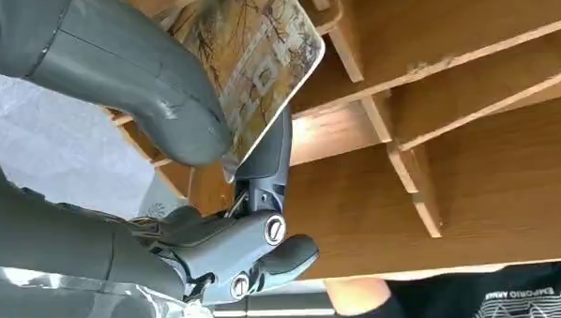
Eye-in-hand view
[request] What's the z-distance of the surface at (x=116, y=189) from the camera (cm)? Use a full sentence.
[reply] Seen from the camera, the surface at (x=116, y=189) lies at a depth of 216.9 cm.
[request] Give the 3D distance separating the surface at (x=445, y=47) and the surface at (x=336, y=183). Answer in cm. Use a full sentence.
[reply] The distance of the surface at (x=445, y=47) from the surface at (x=336, y=183) is about 10.1 cm.
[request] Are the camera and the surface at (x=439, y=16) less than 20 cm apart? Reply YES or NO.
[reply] YES.
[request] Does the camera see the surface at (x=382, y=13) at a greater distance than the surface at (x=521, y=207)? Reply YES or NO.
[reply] NO.
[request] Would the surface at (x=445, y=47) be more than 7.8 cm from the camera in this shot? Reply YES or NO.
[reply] YES.
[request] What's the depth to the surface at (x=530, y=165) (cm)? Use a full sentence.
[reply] The distance from the camera to the surface at (x=530, y=165) is 17.0 cm.
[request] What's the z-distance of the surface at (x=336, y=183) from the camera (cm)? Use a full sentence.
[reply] The image puts the surface at (x=336, y=183) at a depth of 21.0 cm.
